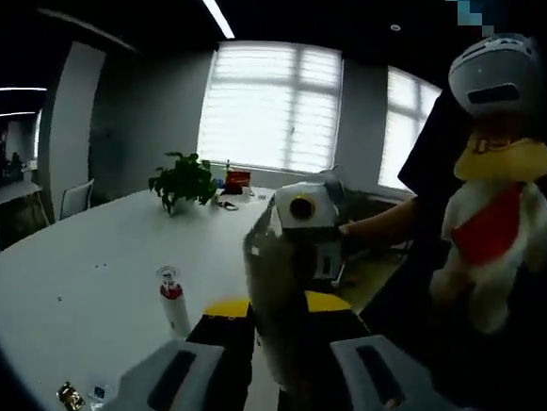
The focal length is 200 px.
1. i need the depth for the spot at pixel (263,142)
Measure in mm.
2442mm.
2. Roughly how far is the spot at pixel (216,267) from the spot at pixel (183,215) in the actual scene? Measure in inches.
20.7in.
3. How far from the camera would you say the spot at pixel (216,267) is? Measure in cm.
62.7cm.
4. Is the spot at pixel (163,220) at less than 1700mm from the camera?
Yes.
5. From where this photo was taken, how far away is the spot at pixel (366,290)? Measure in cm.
170.2cm.
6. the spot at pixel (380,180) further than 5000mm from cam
No.
